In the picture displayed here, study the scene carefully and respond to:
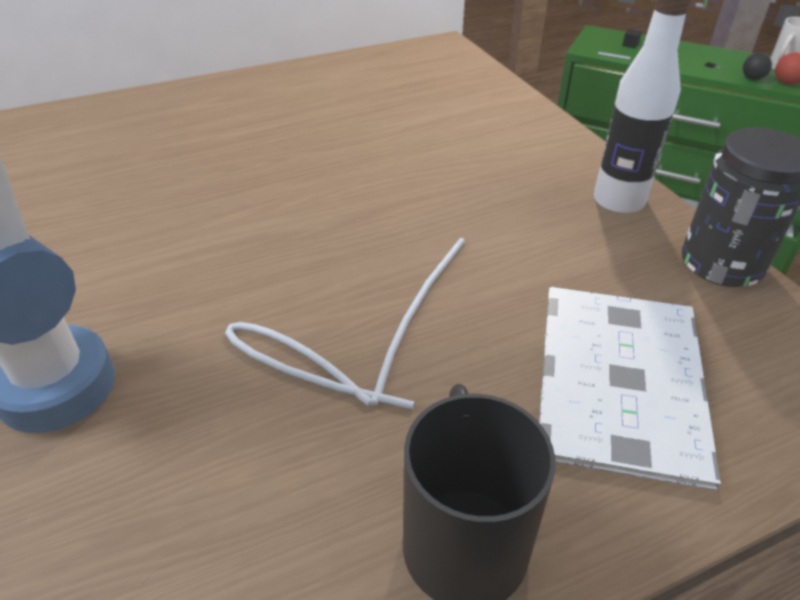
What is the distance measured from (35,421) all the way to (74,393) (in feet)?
0.119

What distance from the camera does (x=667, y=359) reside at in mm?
586

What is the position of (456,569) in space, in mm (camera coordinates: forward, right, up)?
(400, 34, -161)

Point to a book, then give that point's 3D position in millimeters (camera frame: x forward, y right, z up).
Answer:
(626, 388), at (562, 190, -74)

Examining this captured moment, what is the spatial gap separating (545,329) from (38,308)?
42.1 centimetres

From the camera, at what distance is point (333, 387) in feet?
1.858

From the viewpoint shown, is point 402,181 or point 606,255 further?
point 402,181

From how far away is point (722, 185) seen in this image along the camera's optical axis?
2.016 ft

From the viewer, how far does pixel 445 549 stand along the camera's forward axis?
0.389m

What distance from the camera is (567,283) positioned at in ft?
2.209

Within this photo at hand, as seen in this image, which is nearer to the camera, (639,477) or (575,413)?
(639,477)

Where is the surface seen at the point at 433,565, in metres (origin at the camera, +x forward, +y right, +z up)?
(0.410, 0.021, -0.163)

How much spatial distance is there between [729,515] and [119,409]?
481 millimetres

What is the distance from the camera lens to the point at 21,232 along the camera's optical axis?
461mm

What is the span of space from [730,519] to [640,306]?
21.5 centimetres

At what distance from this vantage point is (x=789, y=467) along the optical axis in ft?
1.694

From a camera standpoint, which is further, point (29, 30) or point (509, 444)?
point (29, 30)

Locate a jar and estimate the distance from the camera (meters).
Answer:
(745, 207), 0.606 meters

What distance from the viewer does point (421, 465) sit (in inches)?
17.56
